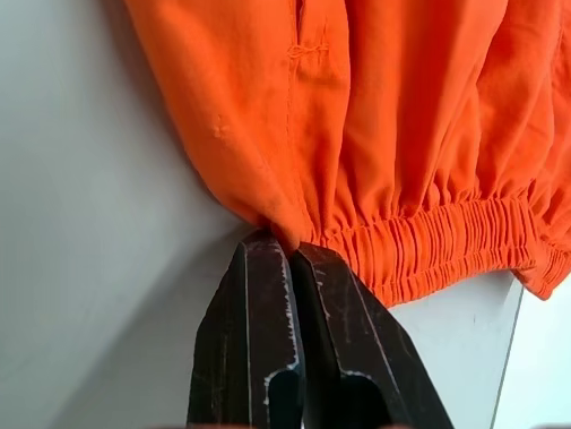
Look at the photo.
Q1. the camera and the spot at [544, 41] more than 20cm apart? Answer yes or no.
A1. No

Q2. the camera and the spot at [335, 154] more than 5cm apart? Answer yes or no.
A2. Yes

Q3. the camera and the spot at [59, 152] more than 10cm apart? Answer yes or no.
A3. No

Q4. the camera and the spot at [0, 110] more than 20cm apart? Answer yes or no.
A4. No

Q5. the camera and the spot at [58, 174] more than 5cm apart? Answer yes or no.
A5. Yes

